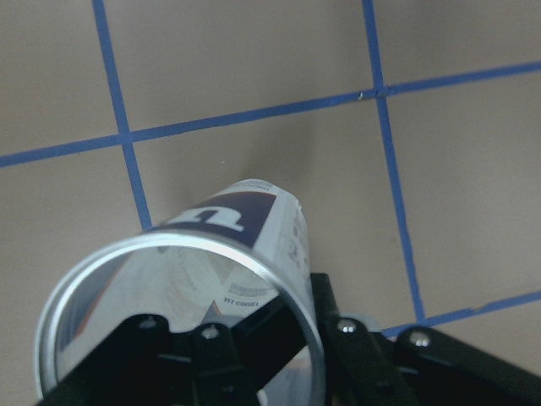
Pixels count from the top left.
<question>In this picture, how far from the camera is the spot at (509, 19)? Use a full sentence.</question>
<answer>In this image, the depth of the spot at (509, 19) is roughly 15.2 in.</answer>
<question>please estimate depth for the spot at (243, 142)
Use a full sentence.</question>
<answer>As far as I can tell, the spot at (243, 142) is 14.5 in from the camera.</answer>
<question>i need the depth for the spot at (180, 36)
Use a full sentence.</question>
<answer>The distance from the camera to the spot at (180, 36) is 14.0 in.</answer>
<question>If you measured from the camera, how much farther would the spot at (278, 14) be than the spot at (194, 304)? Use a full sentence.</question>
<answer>Along the optical axis, the spot at (278, 14) is offset behind the spot at (194, 304) by 6.5 in.</answer>
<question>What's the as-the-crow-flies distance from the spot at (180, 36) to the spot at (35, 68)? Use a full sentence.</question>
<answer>Taking depth into account, the spot at (180, 36) and the spot at (35, 68) are 5.1 in apart.</answer>
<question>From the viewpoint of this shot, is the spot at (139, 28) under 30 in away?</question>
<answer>Yes</answer>
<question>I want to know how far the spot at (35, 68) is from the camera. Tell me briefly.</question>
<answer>The depth of the spot at (35, 68) is 13.6 in.</answer>
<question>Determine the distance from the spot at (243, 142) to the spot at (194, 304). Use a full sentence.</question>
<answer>The spot at (243, 142) and the spot at (194, 304) are 7.9 in apart.</answer>
